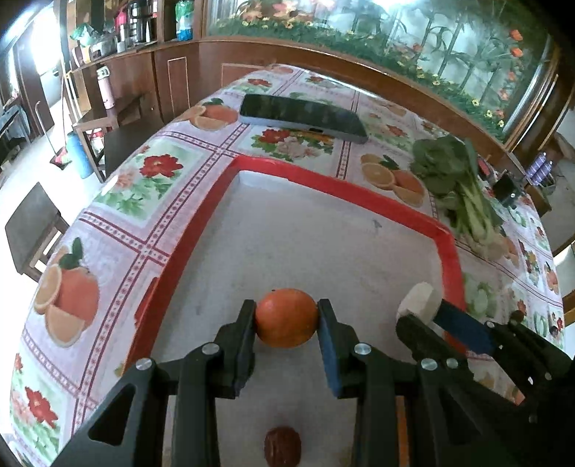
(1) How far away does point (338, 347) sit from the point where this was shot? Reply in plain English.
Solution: The depth is 77 mm.
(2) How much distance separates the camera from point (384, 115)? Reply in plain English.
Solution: Close to 335 mm.
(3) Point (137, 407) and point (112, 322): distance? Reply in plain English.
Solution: approx 97 mm
